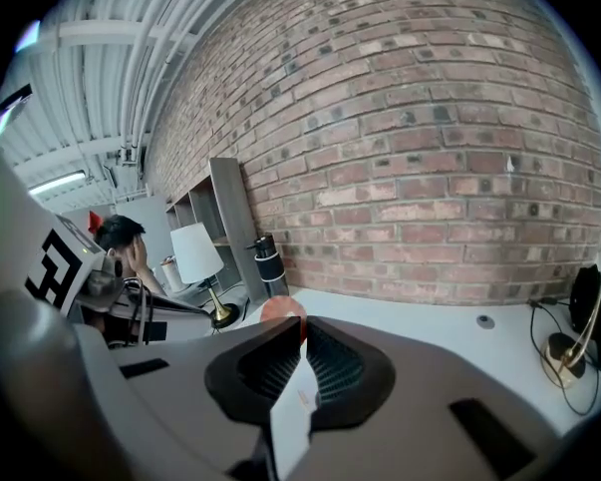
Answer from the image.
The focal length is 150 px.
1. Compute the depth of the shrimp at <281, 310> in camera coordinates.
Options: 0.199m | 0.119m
0.119m
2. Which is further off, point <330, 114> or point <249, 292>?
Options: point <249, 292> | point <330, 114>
point <249, 292>
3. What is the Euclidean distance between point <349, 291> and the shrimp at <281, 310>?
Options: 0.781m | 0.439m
0.439m
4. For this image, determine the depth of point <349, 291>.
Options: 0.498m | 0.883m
0.498m
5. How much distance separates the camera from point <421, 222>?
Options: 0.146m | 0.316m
0.316m
